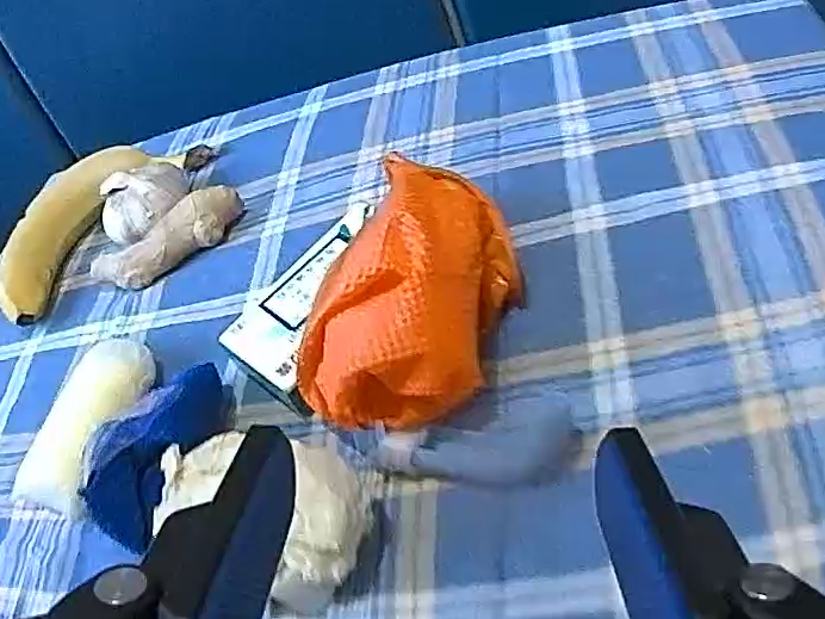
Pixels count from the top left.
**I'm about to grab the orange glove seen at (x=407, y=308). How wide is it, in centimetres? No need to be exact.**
About 6 centimetres, judging by the image.

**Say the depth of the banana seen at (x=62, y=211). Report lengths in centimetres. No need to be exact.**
Its depth is about 41 centimetres.

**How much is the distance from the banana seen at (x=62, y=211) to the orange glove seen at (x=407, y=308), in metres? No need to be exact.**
About 0.30 metres, straight-line.

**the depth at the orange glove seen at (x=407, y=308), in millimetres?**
Roughly 222 millimetres from the viewpoint.

